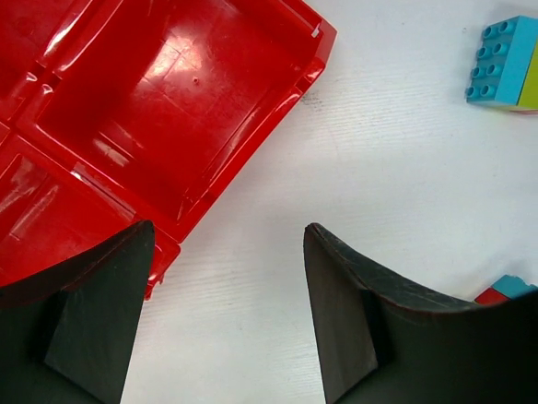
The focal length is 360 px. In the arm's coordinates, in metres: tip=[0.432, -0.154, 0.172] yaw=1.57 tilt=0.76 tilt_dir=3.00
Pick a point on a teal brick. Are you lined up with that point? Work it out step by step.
Teal brick: pixel (504, 55)
Spot straight below the gripper: (215, 200)
Gap right in the picture ≈ 0.222 m
Gap up in the picture ≈ 0.100 m
Picture right, in the arm's axes = (cos(yaw), sin(yaw)) = (cos(1.57), sin(1.57)) = (0.001, 1.000)
Picture up, in the arm's axes = (-sin(yaw), cos(yaw)) = (-1.000, 0.001)
Move = gap right × picture right + gap up × picture up = 0.222 × (0.001, 1.000) + 0.100 × (-1.000, 0.001) = (-0.100, 0.222) m
New position = tip + move = (0.432, -0.154) + (-0.100, 0.222) = (0.332, 0.068) m
Length of the move = √((-0.100)² + 0.222²) = 0.243 m
Lined up (within 0.02 m)? 0.243 ≥ 0.02, so no
